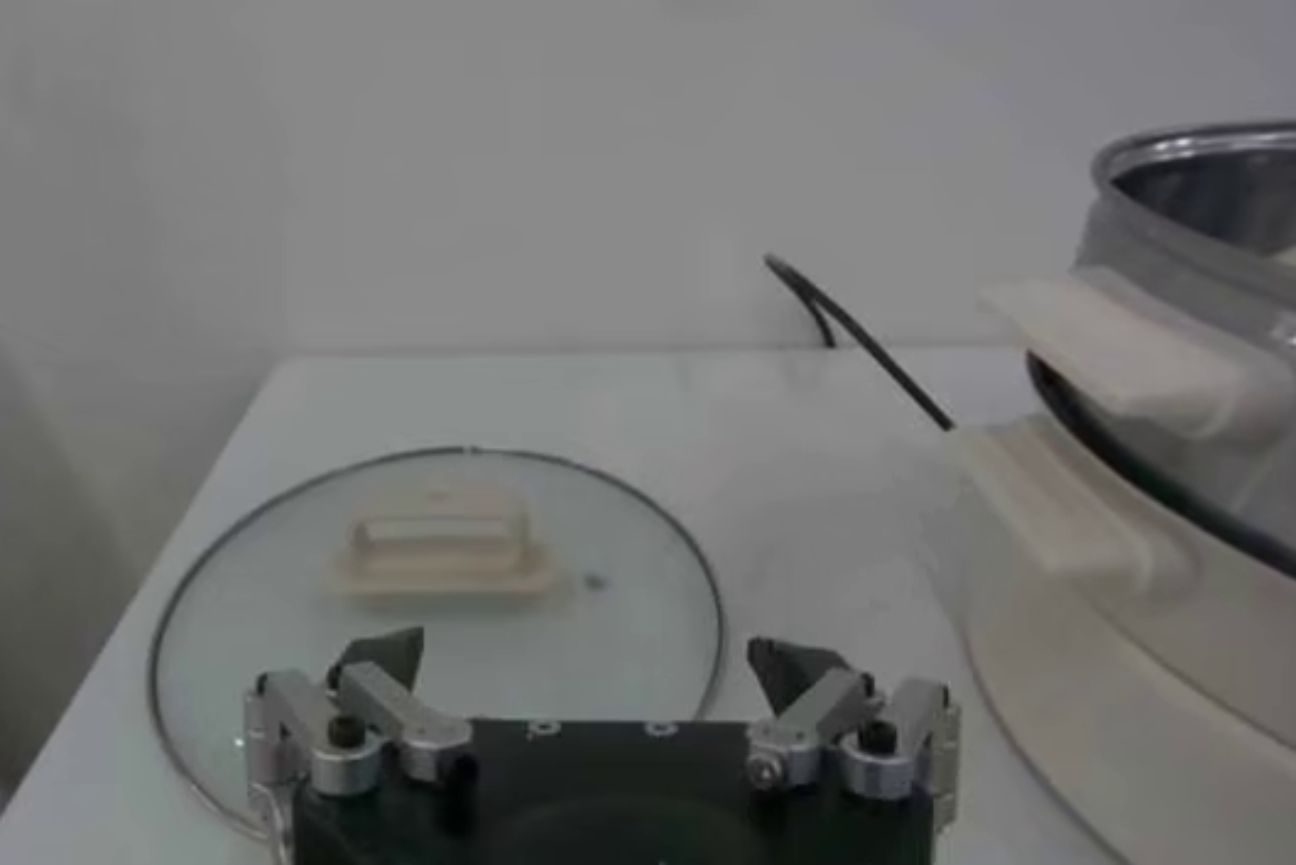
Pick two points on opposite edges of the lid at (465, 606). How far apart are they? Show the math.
Physical size: about 27.9 cm
Edges: (151, 691), (695, 545)
Size in pixels = sqrt((695 - 151)^2 + (691 - 545)^2) = 563 px
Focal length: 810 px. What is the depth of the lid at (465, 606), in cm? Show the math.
Depth = focal length * physical size / size in pixels = 810 * 27.9 / 563 = 40.1 cm
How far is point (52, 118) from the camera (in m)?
0.54
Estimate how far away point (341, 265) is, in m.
0.60
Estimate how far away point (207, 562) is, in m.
0.43
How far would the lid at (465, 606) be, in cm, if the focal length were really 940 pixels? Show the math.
Depth = focal length * physical size / size in pixels = 940 * 27.9 / 563 = 46.6 cm
